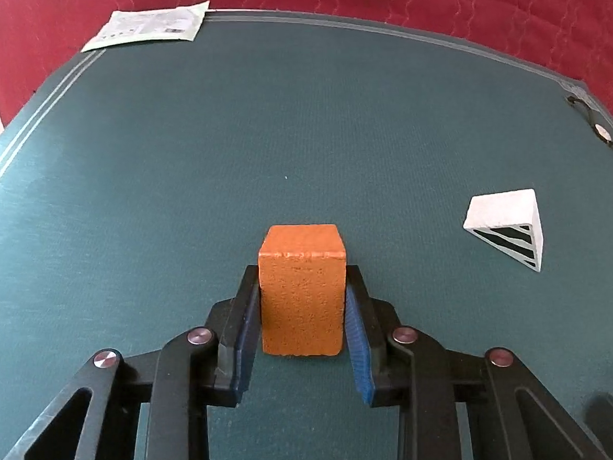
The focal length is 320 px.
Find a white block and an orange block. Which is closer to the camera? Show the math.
White block: at (506, 220), depth ~ 14.8 cm
Orange block: at (302, 260), depth ~ 10.4 cm
Compare the depths: 10.4 < 14.8
Closer: orange block
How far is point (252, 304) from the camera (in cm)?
9.4
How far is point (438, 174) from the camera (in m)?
0.195
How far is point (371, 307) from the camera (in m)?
0.091
